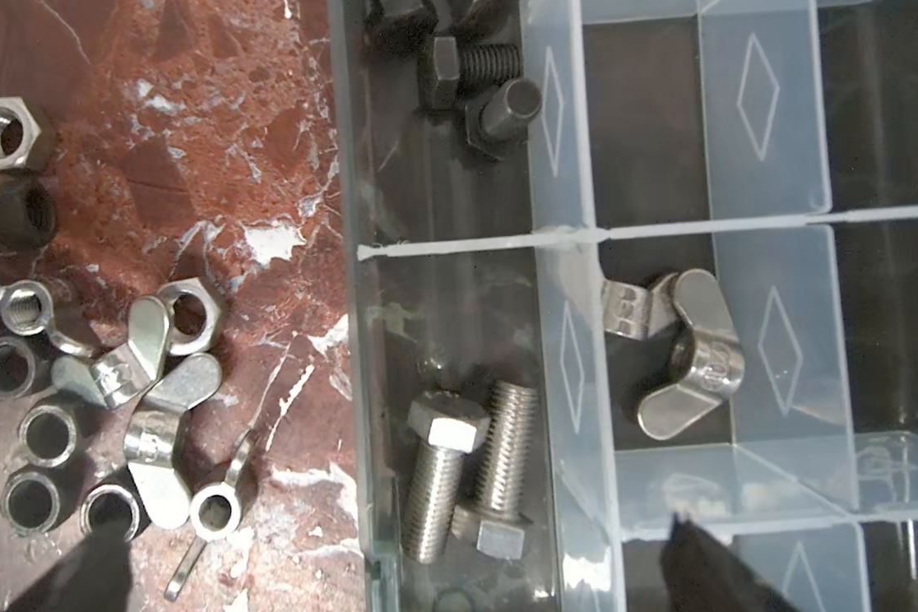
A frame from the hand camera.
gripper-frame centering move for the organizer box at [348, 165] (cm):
left by 1.0, up by 3.3
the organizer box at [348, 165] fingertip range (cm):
9.1
